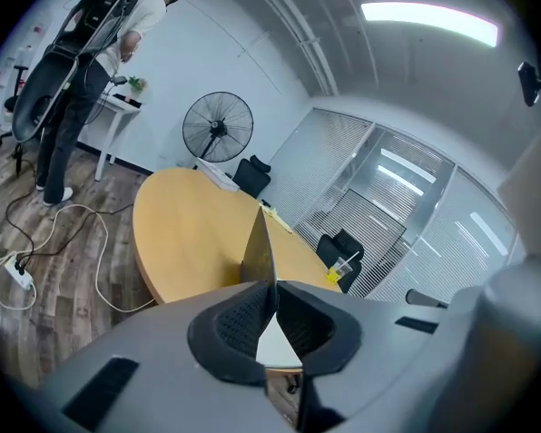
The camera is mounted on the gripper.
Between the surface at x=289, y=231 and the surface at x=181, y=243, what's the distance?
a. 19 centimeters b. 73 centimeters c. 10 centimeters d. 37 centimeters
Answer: b.
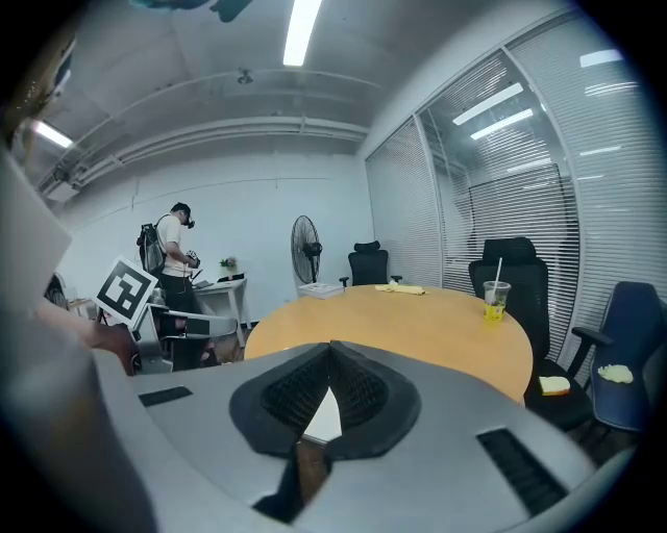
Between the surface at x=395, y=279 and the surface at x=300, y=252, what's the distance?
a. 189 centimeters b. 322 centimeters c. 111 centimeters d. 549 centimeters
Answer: c.
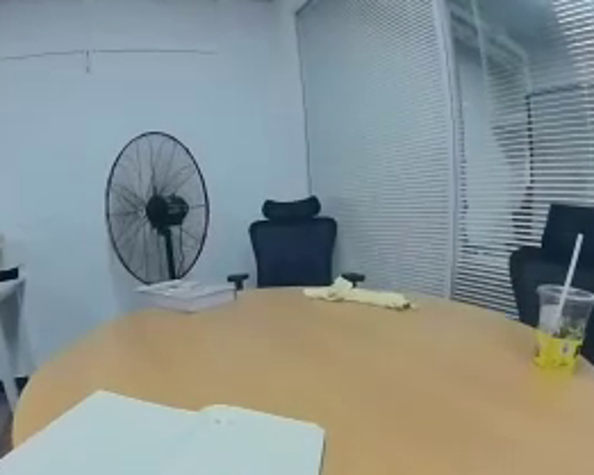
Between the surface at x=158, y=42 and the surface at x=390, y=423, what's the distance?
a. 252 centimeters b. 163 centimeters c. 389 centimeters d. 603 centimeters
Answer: a.
